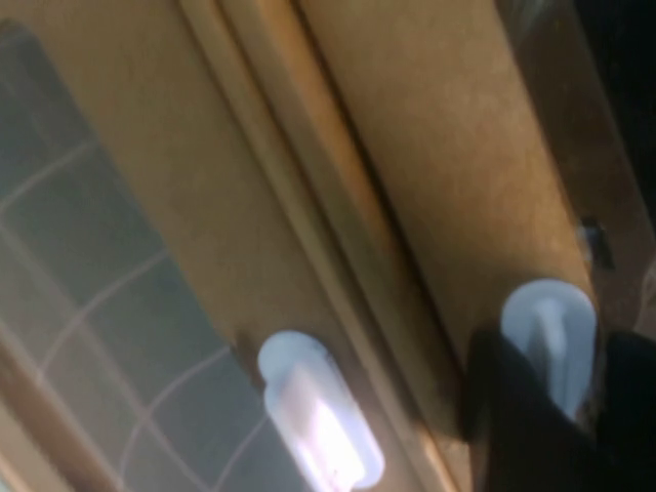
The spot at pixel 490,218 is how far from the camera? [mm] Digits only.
100
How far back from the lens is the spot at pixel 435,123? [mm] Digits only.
97
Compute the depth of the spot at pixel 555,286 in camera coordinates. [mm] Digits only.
99
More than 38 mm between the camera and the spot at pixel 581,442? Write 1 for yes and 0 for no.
1
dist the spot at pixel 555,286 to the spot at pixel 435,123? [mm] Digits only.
32
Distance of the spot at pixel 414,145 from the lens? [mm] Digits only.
99
